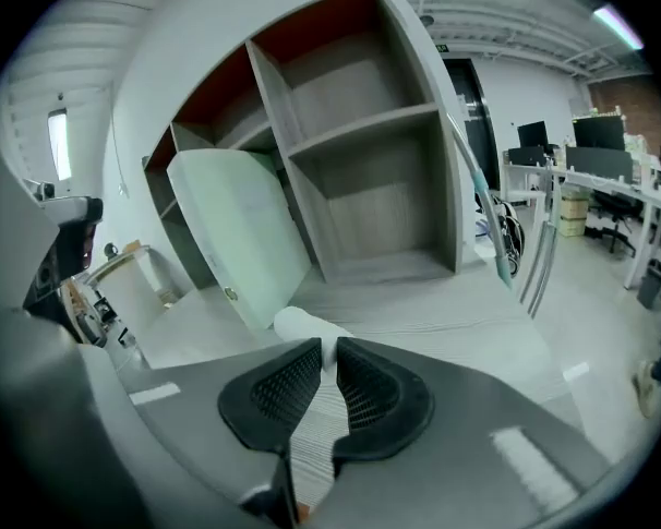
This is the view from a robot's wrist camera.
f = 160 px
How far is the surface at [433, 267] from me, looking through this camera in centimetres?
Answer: 29.8 cm
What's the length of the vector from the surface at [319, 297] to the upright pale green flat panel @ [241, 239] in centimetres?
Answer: 18.2 cm
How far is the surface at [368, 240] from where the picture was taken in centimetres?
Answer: 41.0 cm
